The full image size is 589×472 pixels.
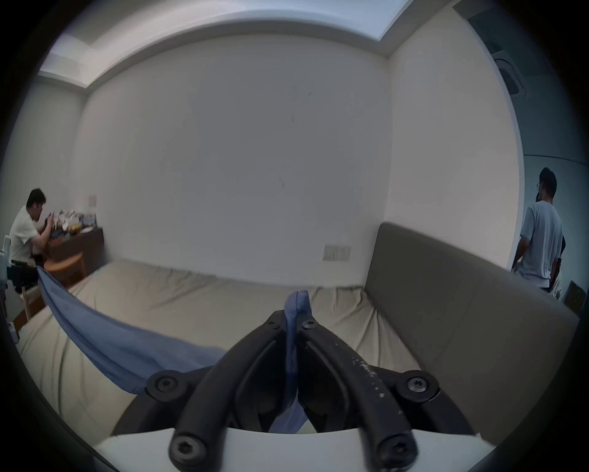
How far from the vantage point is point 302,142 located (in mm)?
914

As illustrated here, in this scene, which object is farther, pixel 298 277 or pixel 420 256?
pixel 298 277

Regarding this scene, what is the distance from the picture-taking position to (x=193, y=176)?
91.2 cm

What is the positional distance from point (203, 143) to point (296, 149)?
22.50 inches

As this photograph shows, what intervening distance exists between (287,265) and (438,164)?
1010 mm

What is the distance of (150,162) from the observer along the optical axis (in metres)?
0.851

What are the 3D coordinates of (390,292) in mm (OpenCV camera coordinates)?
(512, 297, 806)

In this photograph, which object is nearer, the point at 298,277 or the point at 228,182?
the point at 228,182

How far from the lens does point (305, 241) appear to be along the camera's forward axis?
1.058m

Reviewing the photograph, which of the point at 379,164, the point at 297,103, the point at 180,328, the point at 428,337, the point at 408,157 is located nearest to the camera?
the point at 428,337

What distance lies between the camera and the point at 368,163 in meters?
0.961

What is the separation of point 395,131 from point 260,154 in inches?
34.63

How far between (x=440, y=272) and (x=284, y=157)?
95.0cm

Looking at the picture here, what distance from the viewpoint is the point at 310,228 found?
1.039 m

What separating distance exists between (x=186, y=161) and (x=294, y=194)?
0.714 meters

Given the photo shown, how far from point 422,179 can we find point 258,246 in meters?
0.992

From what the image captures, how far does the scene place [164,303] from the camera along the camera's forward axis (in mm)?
701

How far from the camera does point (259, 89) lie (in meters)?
0.809

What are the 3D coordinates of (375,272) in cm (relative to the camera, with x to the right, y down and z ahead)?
(50.6, 22.8, 100.8)

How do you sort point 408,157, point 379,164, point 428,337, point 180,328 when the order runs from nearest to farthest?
point 428,337
point 180,328
point 408,157
point 379,164

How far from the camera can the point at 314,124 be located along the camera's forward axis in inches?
35.05

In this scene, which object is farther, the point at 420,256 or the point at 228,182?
the point at 228,182

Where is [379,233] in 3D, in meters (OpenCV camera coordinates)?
(0.530, -0.018, 1.014)
